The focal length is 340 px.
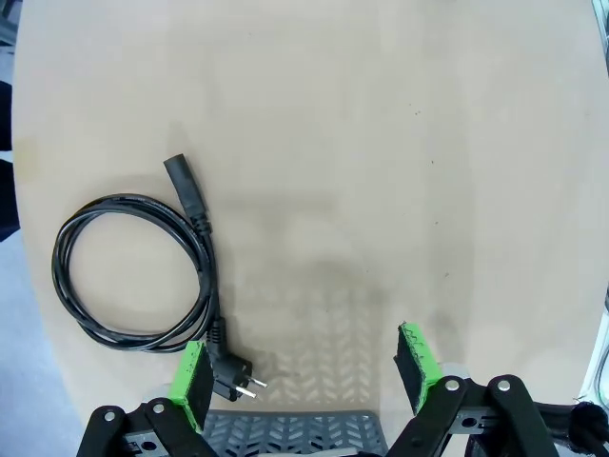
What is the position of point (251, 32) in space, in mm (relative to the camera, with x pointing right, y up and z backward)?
(-43, 157, -217)

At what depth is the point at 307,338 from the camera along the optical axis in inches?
10.70

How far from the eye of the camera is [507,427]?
0.08 m

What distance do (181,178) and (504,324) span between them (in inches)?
11.54

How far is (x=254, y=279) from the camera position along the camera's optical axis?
0.26 m

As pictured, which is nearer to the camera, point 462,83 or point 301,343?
point 462,83

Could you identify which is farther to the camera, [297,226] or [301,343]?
[301,343]

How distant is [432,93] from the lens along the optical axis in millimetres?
228

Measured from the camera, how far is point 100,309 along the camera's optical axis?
27.0 cm

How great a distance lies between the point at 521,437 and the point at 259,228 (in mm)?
215

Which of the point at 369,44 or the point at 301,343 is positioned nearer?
the point at 369,44

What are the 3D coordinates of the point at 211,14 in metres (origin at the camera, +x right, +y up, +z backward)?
(-0.075, 0.176, -0.213)

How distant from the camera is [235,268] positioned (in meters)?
0.26

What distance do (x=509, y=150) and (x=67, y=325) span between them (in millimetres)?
430

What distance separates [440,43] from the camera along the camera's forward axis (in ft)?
0.72

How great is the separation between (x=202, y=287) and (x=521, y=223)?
0.860ft

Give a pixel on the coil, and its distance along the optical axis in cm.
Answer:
[134,271], 26.1 cm

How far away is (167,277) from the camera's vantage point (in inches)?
10.29
